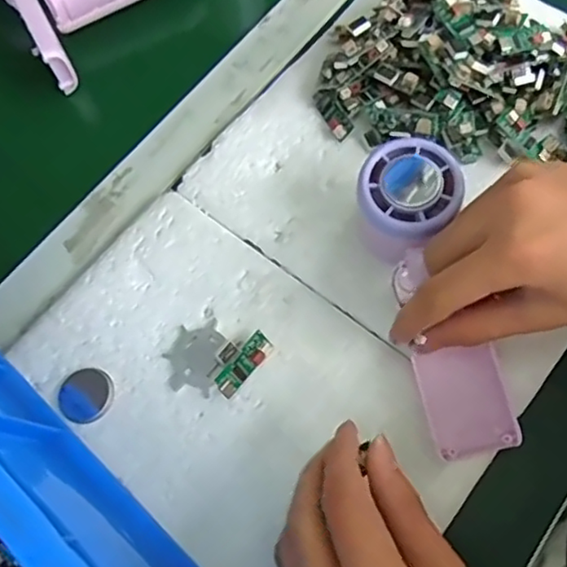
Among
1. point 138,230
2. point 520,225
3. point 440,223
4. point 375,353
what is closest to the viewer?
point 520,225

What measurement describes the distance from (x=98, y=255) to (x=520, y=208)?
25.5 cm

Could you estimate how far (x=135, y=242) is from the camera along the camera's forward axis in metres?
0.38

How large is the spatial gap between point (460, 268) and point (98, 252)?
231 millimetres

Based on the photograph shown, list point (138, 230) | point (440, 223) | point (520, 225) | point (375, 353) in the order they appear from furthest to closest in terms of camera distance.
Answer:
point (138, 230) → point (375, 353) → point (440, 223) → point (520, 225)

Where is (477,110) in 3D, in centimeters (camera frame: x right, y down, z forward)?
(12.3, -10.9, 38.4)

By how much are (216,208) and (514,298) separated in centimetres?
19.0

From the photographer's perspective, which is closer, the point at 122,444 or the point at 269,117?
the point at 122,444

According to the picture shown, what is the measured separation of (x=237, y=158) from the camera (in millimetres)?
400

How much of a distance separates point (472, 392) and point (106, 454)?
0.645 ft

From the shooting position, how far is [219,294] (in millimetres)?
366

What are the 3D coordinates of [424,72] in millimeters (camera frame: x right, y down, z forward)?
(89, -133, 384)

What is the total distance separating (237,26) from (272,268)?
0.828ft

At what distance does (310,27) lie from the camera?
454 millimetres

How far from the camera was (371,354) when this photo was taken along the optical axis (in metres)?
0.35

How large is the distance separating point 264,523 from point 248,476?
24 millimetres

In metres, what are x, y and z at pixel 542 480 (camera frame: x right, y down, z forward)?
(0.256, 0.194, 0.604)

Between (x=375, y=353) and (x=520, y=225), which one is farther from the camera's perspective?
(x=375, y=353)

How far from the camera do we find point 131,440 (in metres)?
0.34

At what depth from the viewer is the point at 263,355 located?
1.123 ft

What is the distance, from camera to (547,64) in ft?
1.23

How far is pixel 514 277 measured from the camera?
0.857ft
